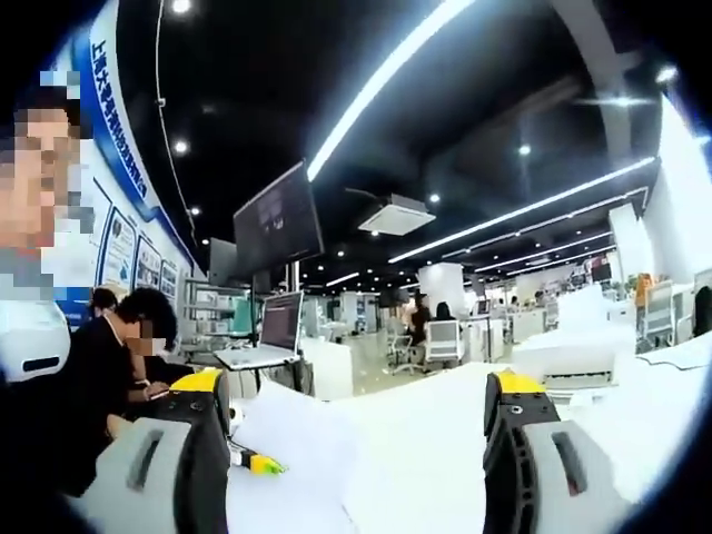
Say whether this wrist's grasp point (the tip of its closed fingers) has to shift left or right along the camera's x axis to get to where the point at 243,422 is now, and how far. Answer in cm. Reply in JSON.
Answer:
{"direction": "left", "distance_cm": 20.5}

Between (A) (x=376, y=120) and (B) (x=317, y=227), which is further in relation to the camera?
(A) (x=376, y=120)

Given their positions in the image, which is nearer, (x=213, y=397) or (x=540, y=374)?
(x=213, y=397)

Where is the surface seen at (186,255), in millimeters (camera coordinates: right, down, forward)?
(-3767, -324, 4182)

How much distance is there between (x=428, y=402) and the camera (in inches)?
24.52

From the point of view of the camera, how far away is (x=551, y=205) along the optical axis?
338.8 cm

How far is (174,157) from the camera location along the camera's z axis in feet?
6.680

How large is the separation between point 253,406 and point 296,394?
0.292ft

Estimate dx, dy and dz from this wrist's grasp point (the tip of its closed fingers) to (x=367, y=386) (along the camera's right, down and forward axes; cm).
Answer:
(15.0, 168.3, 306.2)

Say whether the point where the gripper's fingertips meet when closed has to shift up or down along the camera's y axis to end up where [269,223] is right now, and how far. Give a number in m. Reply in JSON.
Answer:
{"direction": "up", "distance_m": 0.253}

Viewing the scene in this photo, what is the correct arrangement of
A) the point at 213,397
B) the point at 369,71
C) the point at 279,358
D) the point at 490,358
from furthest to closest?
the point at 490,358 → the point at 369,71 → the point at 279,358 → the point at 213,397

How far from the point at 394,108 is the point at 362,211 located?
2.078 metres

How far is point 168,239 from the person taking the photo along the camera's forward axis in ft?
9.550

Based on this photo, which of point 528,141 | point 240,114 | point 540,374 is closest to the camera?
point 540,374

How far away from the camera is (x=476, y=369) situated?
89.3cm

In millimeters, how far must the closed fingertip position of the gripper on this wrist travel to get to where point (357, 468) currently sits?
351

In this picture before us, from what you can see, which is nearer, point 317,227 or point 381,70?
point 317,227

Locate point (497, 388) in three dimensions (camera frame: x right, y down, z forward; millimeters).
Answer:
(59, 50, 76)

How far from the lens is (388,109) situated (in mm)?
1912

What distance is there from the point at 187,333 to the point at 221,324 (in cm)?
90.7

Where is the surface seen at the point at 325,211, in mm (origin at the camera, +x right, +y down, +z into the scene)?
(-528, -975, 3834)

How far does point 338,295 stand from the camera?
5439 millimetres

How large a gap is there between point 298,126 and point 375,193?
63.56 inches

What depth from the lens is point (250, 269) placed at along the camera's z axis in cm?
106.7

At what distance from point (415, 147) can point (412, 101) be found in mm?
681

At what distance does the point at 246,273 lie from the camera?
109.8 centimetres

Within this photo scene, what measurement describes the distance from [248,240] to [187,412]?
1.109m
